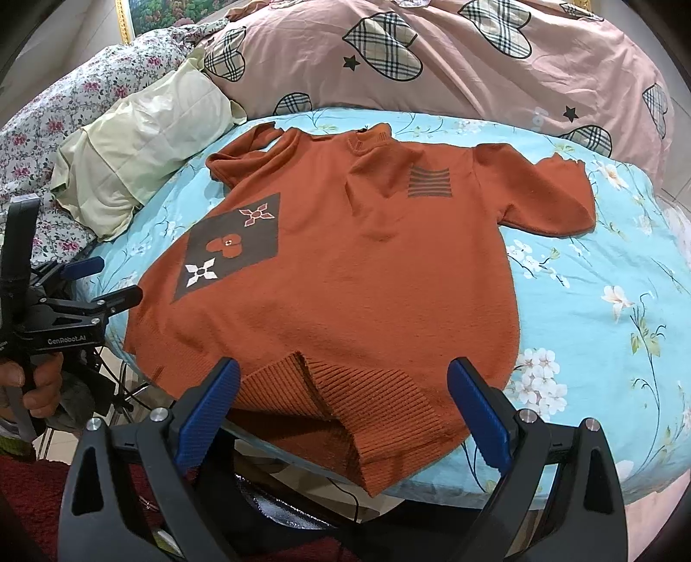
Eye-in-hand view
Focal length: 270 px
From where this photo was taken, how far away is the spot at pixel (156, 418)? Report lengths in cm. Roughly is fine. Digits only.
6
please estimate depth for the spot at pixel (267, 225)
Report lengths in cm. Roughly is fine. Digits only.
38
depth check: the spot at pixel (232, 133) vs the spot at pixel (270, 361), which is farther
spot at pixel (232, 133)
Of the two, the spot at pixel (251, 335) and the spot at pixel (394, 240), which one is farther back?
spot at pixel (394, 240)
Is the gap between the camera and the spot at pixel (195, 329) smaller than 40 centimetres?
yes
